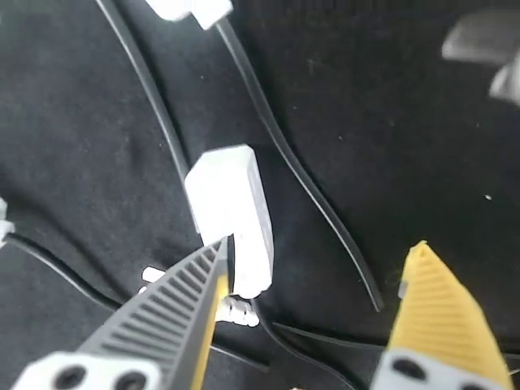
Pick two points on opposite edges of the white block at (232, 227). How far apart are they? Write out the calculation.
Physical size ≈ 5.6 cm
Edge pixels: (214, 150), (250, 298)
Apparent size = √((250 - 214)² + (298 - 150)²) = 152 px
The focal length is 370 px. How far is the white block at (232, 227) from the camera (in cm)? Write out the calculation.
Depth = focal length · physical size / apparent size = 370 · 5.6 / 152 = 13.6 cm
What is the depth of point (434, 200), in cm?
14.9
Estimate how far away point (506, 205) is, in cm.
15.0
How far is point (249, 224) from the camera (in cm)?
12.4
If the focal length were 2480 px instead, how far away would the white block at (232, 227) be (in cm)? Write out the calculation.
Depth = focal length · physical size / apparent size = 2480 · 5.6 / 152 = 91.4 cm
